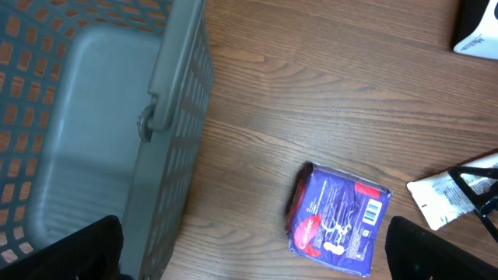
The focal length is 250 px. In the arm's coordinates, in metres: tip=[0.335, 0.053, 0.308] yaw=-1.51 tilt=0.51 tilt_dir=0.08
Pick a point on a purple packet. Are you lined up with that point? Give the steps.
Purple packet: at (338, 219)
Going straight down, the gripper lands at: (251, 171)
Offset right in the picture: about 0.121 m
Offset up in the picture: about -0.060 m
Picture right, in the arm's axes = (cos(yaw), sin(yaw)) = (cos(-1.51), sin(-1.51)) = (0.061, -0.998)
Picture up, in the arm's axes = (-sin(yaw), cos(yaw)) = (0.998, 0.061)
Move = offset right * picture right + offset up * picture up = 0.121 * (0.061, -0.998) + (-0.060) * (0.998, 0.061) = (-0.052, -0.124) m
Goal = tip + move = (0.335, 0.053) + (-0.052, -0.124) = (0.283, -0.071) m
Length of the move = sqrt((-0.052)^2 + (-0.124)^2) = 0.134 m
Lined up (within 0.02 m)? 0.134 >= 0.02, so no
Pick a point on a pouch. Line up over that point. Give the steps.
Pouch: at (440, 198)
Going straight down, the gripper lands at: (251, 171)
Offset right in the picture: about 0.293 m
Offset up in the picture: about -0.039 m
Picture right, in the arm's axes = (cos(yaw), sin(yaw)) = (cos(-1.51), sin(-1.51)) = (0.061, -0.998)
Picture up, in the arm's axes = (-sin(yaw), cos(yaw)) = (0.998, 0.061)
Move = offset right * picture right + offset up * picture up = 0.293 * (0.061, -0.998) + (-0.039) * (0.998, 0.061) = (-0.021, -0.295) m
Goal = tip + move = (0.335, 0.053) + (-0.021, -0.295) = (0.314, -0.242) m
Length of the move = sqrt((-0.021)^2 + (-0.295)^2) = 0.296 m
Lined up to begin with (within 0.02 m)? 0.296 >= 0.02, so no
